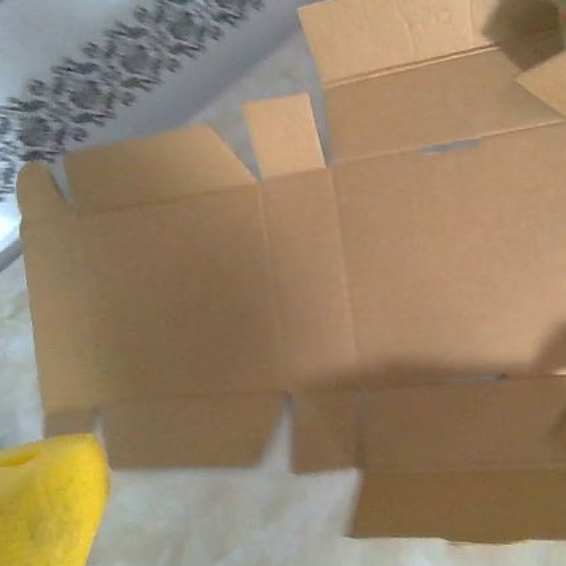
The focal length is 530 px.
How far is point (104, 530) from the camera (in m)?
0.341
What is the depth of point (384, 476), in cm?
31.6
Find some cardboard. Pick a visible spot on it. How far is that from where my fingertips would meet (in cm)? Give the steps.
Where the fingertips would meet: pixel (364, 464), depth: about 9.4 cm
Cardboard: pixel (444, 289), depth: about 32.7 cm
Forward = object depth - fingertip depth = 32.7 - 9.4 = 23.3 cm
Right of the fingertips: about 5.2 cm
Down from the fingertips: about -2.4 cm
Straight-line distance = sqrt(forward^2 + right^2 + down^2) = sqrt(23.3^2 + 5.2^2 + (-2.4)^2) = 24.0 cm
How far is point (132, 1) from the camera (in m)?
0.491
